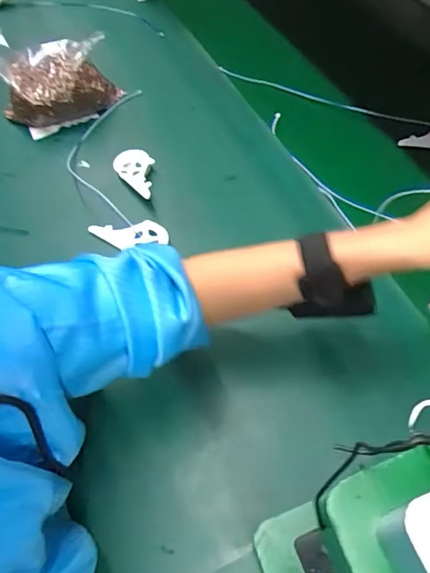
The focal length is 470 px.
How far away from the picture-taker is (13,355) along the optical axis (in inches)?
10.04

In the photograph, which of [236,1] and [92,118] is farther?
[236,1]

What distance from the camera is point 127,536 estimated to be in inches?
15.21

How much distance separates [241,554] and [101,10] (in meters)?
0.92

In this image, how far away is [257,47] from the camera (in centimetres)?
117.3

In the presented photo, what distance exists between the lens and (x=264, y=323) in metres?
0.47

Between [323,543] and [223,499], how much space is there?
0.10m

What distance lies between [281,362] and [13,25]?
2.900 ft

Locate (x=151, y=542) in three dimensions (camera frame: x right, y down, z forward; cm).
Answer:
(-5.0, 20.4, 38.5)

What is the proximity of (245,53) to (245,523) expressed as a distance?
1.14 meters

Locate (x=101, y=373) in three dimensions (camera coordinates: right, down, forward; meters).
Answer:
(-0.081, 0.062, 0.341)

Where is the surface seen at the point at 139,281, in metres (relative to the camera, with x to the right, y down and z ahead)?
(-0.053, -0.004, 0.334)

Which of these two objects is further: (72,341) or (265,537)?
(265,537)

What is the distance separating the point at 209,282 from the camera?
0.37 metres

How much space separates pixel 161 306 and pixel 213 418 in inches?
6.06

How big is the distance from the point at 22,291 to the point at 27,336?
0.096 feet

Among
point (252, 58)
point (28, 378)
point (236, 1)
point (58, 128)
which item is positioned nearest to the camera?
point (28, 378)

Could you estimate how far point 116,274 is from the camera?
0.32 m

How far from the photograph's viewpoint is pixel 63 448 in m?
0.33

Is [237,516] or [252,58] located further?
[252,58]

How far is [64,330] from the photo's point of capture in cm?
28.7

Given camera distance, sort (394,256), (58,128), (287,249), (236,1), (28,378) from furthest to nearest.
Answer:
1. (236,1)
2. (58,128)
3. (287,249)
4. (394,256)
5. (28,378)

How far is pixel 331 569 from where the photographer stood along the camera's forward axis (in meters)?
0.32
